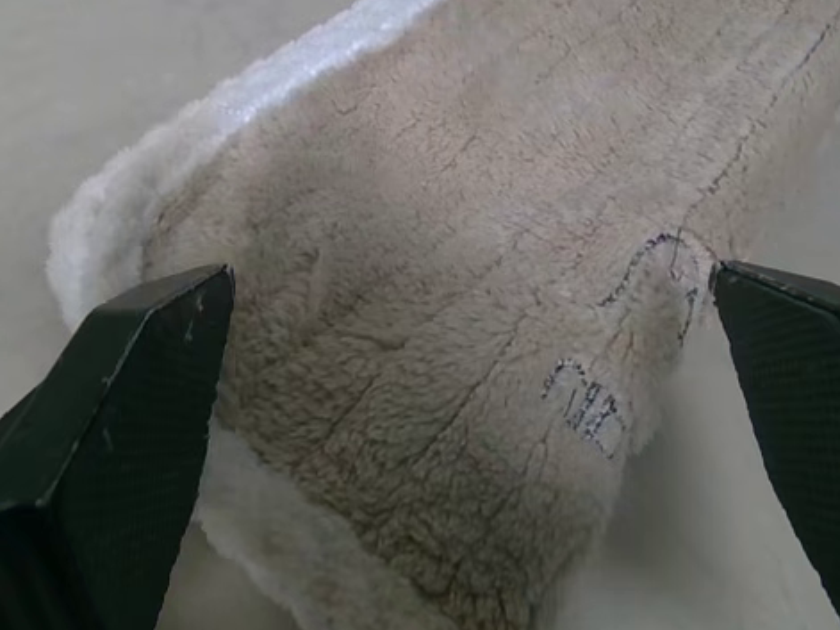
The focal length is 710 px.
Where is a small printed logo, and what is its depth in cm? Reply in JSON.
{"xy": [594, 420], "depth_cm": 9.7}
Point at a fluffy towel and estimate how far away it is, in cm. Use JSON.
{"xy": [471, 197], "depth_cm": 11.6}
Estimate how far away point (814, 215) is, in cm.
13.7
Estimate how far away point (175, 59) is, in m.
0.156
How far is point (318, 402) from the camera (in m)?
0.093
